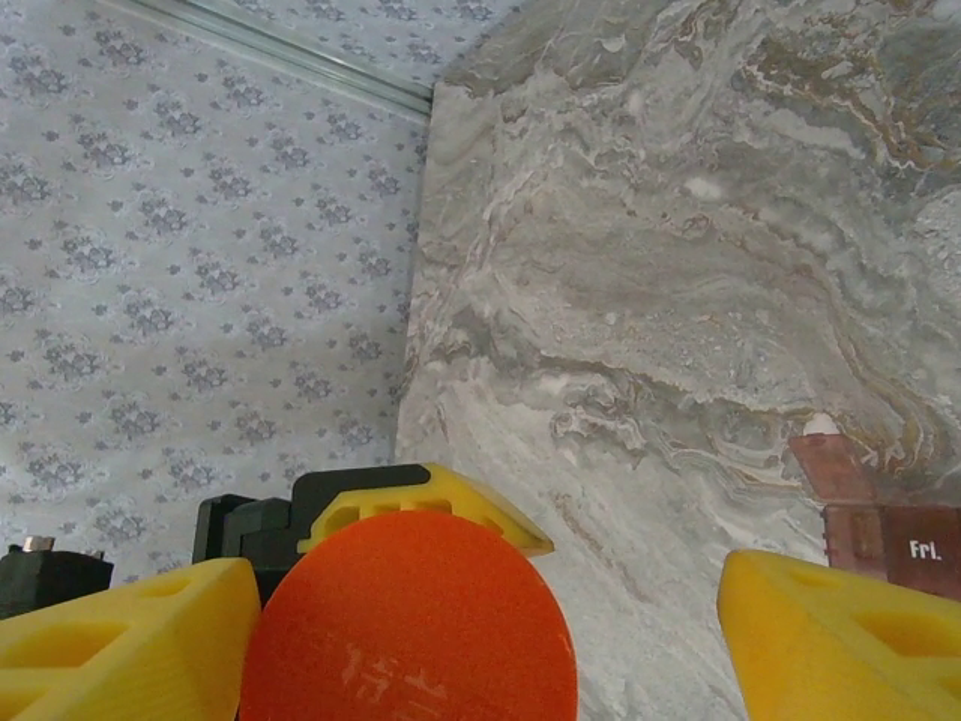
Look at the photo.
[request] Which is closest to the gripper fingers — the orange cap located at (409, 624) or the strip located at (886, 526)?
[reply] The orange cap
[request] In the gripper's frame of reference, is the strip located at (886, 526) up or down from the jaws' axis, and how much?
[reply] 10.9 cm down
